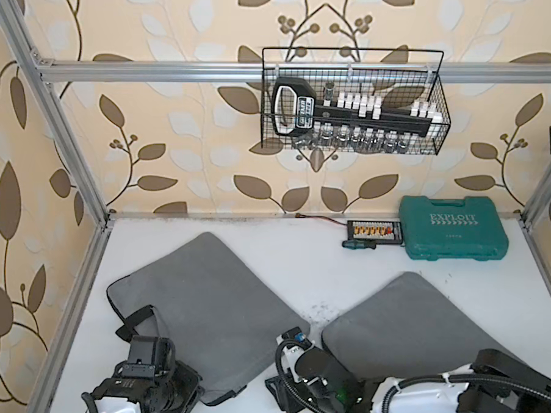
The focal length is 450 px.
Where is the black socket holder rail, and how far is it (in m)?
(295, 111), 0.868 m
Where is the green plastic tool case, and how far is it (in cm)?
(471, 229), 114.3 cm
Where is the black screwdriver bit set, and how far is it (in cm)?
(361, 234), 117.4 cm
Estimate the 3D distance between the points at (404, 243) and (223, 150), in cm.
51.9
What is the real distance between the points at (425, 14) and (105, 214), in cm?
93.9
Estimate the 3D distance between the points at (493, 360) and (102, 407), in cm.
48.5
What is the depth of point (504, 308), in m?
1.050
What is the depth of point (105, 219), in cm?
126.9
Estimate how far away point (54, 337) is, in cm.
105.4
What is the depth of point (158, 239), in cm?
119.7
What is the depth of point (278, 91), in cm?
83.4
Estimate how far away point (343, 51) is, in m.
0.920
